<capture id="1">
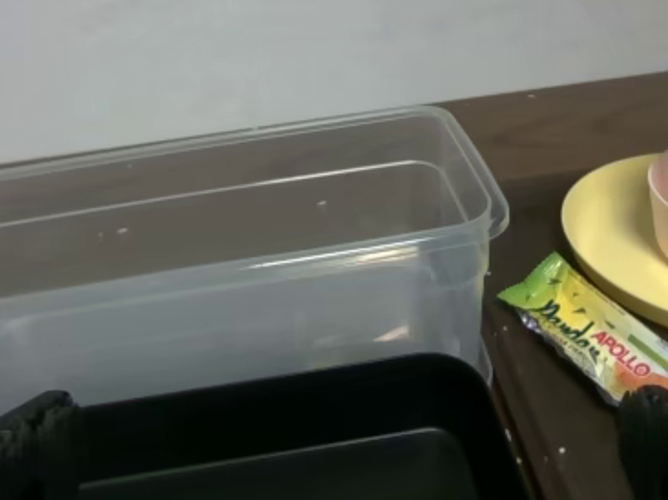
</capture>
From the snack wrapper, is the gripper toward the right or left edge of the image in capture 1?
left
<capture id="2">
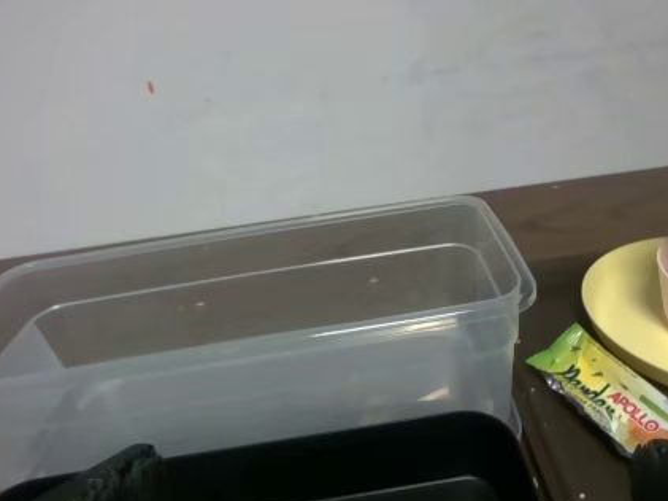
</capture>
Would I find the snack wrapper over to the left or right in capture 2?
right
